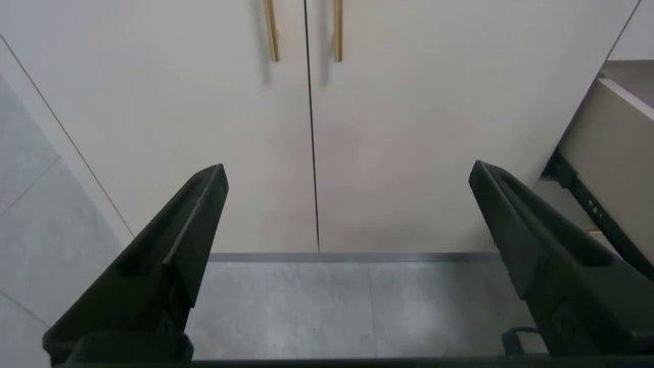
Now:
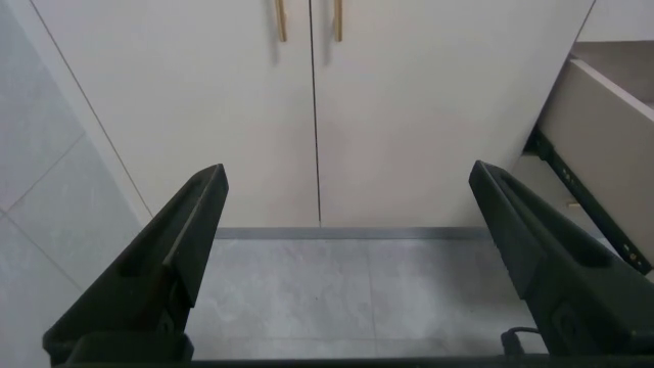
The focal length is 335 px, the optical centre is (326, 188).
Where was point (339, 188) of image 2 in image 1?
[339, 214]
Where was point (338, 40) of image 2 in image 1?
[338, 60]
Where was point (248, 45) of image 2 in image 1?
[237, 64]
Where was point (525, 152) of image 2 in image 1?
[544, 177]
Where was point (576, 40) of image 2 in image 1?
[608, 57]
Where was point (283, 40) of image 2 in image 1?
[276, 60]
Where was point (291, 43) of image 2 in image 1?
[285, 63]
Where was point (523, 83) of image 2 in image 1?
[545, 105]
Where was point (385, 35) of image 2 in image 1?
[392, 53]
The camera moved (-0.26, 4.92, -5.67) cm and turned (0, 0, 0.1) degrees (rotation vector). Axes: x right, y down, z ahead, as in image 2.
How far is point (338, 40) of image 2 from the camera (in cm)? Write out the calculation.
In image 1: (338, 60)
Lens distortion: small
With the camera's turn undone = (338, 60) rotated by (0, 0, -0.1) degrees = (338, 60)
Parallax in y = 60 − 40 = 20 px
Pixels from centre = 60 − 188 = -128 px
Depth = (focal length × move down − pixels from centre × move ahead) / parallax = (335 × 4.92 − (-128) × (-5.67)) / 20 = (1648.2 − 725.76) / 20 = 922.44 / 20 = 46.1 cm
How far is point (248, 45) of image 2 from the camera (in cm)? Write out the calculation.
In image 1: (237, 64)
Lens distortion: small
With the camera's turn undone = (237, 64) rotated by (0, 0, -0.1) degrees = (237, 64)
Parallax in y = 64 − 45 = 19 px
Pixels from centre = 64 − 188 = -124 px
Depth = (focal length × move down − pixels from centre × move ahead) / parallax = (335 × 4.92 − (-124) × (-5.67)) / 19 = (1648.2 − 703.08) / 19 = 945.12 / 19 = 49.7 cm
